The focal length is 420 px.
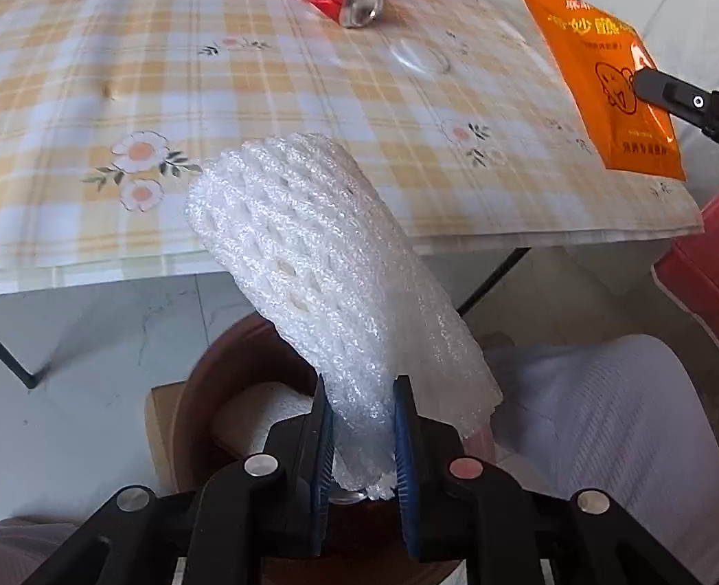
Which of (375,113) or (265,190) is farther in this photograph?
(375,113)

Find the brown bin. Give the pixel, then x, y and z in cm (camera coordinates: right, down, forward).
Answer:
(220, 370), at (-10.6, 6.0, 30.8)

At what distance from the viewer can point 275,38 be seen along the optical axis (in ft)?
1.13

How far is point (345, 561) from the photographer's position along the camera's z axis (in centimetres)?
33.9

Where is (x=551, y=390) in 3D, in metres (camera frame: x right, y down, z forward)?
(0.206, 0.107, 0.415)

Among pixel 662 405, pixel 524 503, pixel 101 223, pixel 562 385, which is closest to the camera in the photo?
pixel 524 503

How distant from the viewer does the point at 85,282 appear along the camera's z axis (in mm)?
191

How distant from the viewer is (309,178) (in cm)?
11.7

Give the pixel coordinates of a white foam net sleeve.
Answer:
(323,274)

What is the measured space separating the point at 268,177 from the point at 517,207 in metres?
0.27

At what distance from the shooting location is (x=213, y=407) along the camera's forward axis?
319mm

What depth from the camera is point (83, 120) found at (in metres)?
0.23

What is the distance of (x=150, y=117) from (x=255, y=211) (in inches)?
8.03

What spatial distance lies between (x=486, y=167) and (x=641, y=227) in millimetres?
227

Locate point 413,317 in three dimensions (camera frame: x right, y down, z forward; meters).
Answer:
(0.015, 0.007, 0.118)

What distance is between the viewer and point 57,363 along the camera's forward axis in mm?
567

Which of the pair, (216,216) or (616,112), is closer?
(216,216)

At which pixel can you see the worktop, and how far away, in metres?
[21,109], 0.215 metres

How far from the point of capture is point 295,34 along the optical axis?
0.36 meters

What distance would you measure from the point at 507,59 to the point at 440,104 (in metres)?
0.24
